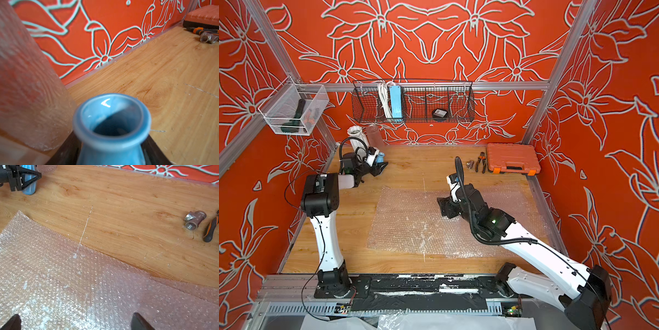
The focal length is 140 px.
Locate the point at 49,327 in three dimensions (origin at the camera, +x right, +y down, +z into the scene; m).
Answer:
(-0.125, 0.155, 0.269)

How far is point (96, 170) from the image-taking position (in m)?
0.534

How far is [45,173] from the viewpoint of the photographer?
0.511 meters

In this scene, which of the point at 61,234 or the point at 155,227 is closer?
the point at 61,234

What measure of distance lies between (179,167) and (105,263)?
427 mm

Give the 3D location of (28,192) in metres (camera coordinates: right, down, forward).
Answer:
(-0.290, -0.185, 0.434)

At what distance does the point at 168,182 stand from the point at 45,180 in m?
0.442

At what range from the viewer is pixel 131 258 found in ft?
1.198

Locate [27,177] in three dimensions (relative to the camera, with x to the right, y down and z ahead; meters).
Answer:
(-0.263, -0.213, 0.391)

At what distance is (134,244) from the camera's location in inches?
15.20

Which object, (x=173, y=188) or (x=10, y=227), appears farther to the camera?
(x=173, y=188)

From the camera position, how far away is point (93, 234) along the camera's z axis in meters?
0.390

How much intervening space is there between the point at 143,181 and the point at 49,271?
42.5 centimetres

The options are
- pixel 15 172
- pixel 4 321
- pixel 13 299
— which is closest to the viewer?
pixel 4 321

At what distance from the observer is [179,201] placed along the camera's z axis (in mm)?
473

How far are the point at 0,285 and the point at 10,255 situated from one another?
76 mm

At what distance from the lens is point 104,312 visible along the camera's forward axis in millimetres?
297

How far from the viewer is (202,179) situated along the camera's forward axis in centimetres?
54.8

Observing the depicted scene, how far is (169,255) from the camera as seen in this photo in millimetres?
380

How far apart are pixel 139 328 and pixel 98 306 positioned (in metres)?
0.225

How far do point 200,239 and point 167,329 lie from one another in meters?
0.232

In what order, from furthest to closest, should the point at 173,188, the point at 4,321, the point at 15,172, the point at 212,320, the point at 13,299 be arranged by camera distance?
the point at 173,188 → the point at 15,172 → the point at 212,320 → the point at 13,299 → the point at 4,321

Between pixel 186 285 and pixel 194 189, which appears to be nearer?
pixel 186 285
